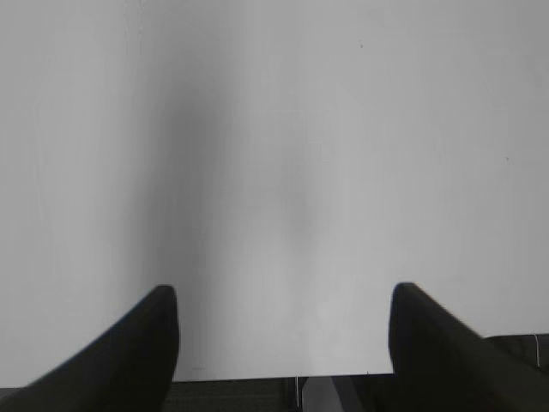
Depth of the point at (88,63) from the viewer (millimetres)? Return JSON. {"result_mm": 333}
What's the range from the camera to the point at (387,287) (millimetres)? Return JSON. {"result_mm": 319}
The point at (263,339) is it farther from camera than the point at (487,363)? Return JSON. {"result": true}
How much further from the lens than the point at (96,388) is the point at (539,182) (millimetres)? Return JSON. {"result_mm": 245}
